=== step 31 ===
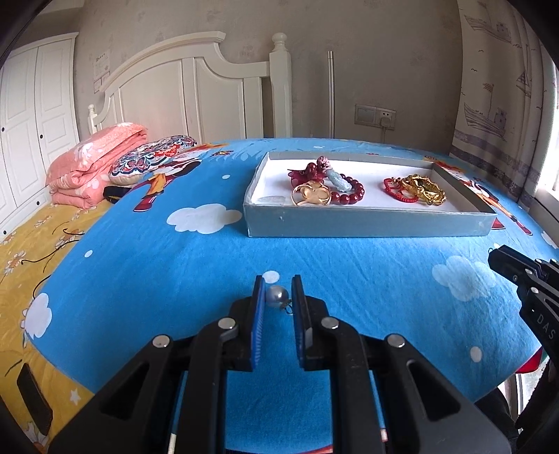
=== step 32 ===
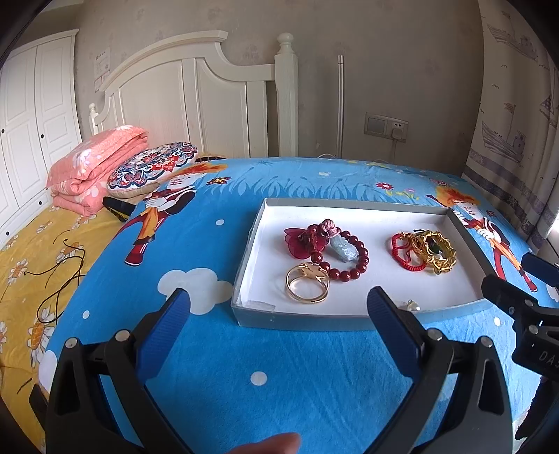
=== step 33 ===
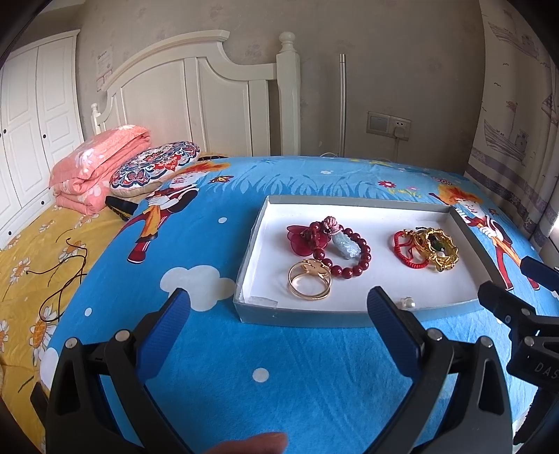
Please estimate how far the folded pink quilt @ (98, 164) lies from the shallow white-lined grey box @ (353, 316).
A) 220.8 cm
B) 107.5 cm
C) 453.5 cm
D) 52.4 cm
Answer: B
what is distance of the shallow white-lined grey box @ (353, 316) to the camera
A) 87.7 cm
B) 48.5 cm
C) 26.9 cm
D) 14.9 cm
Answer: D
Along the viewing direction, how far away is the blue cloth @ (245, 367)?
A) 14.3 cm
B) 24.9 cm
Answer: A
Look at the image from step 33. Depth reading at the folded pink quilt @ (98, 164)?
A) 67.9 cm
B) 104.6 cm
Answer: A
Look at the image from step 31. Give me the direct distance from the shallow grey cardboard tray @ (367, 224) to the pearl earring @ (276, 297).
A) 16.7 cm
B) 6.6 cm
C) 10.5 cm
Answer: C
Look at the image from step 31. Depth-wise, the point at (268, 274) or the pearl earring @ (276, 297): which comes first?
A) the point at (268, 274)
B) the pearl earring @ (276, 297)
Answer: B
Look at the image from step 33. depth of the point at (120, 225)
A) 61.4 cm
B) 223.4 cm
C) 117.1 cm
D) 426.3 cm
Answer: A
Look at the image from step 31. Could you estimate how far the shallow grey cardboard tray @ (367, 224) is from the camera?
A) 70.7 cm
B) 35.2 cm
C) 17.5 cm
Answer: C
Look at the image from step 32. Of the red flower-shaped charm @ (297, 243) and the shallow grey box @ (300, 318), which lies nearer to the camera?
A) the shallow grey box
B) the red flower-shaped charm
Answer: A
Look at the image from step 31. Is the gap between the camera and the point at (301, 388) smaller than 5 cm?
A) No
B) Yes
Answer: A
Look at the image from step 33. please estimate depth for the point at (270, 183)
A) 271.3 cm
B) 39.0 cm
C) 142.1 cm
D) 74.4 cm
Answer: B
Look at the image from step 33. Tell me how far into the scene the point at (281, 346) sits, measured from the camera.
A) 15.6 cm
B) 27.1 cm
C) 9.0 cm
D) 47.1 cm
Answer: A
